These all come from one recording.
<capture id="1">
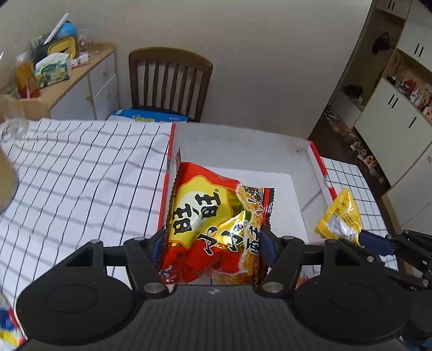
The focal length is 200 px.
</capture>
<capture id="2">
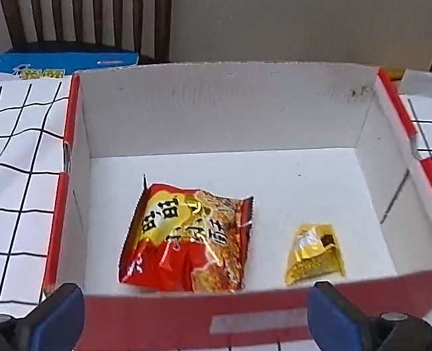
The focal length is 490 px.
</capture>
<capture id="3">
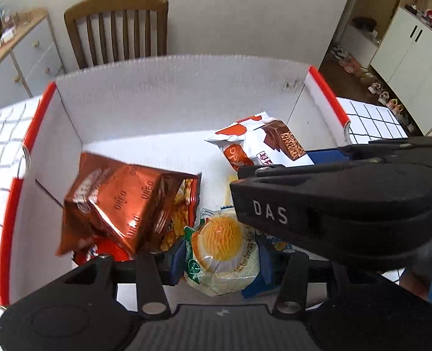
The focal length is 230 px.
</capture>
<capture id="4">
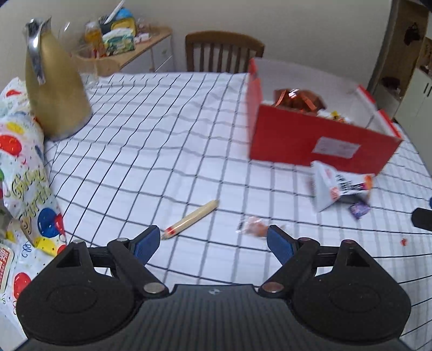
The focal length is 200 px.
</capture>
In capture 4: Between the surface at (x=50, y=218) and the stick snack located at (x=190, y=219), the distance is 0.214 m.
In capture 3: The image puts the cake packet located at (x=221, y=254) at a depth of 0.124 m.
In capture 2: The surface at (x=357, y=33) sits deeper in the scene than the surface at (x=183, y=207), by 0.896 m.
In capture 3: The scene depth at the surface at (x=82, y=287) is 0.062 m.
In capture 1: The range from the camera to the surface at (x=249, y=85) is 1.028 m.
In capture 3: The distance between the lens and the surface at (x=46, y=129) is 0.165 m.
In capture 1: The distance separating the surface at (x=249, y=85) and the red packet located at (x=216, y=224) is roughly 1.075 m.
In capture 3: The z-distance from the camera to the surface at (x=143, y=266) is 0.083 m.
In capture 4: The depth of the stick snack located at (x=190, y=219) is 0.251 m.
